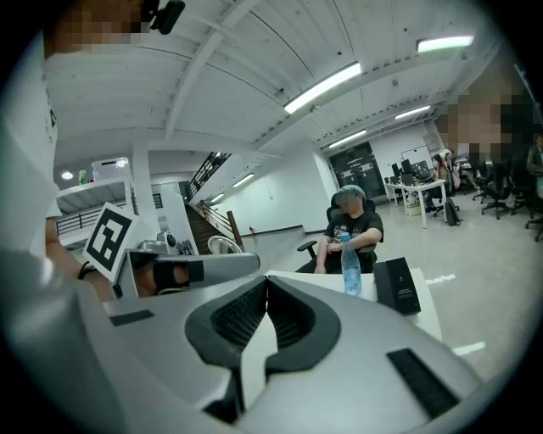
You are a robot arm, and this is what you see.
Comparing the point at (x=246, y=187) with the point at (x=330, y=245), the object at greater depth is the point at (x=246, y=187).
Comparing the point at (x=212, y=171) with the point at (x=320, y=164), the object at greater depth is the point at (x=212, y=171).
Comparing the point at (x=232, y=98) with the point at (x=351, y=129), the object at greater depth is the point at (x=351, y=129).
